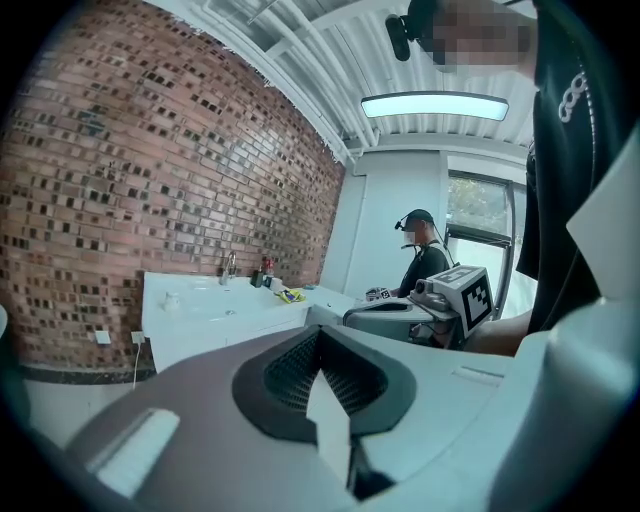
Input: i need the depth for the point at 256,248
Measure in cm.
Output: 121
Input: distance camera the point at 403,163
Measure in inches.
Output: 67
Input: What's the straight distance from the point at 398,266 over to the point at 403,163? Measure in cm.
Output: 138
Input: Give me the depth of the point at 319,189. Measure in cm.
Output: 174
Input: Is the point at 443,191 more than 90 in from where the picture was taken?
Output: no
